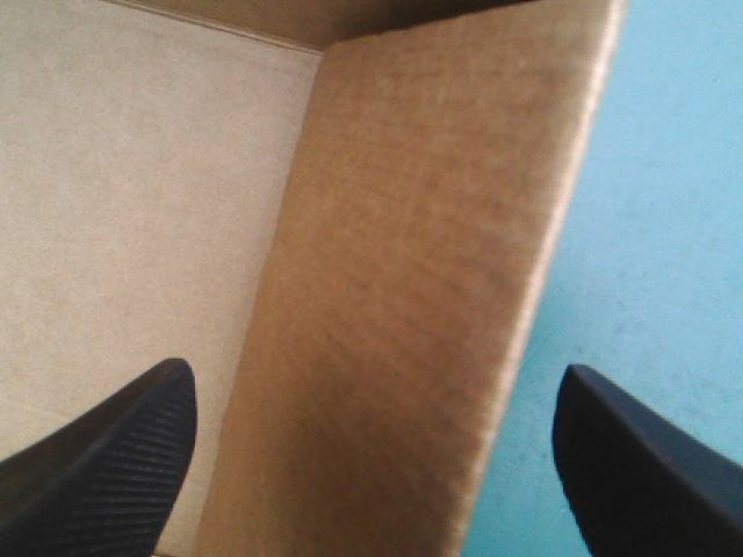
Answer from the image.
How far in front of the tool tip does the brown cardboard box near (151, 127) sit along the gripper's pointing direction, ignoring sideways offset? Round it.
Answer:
Around 4 in.
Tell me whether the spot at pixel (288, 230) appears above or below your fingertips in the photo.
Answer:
Above.
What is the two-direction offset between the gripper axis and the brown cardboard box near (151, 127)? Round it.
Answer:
Left 3 in, up 2 in.
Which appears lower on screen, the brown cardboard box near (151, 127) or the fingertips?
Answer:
The fingertips.
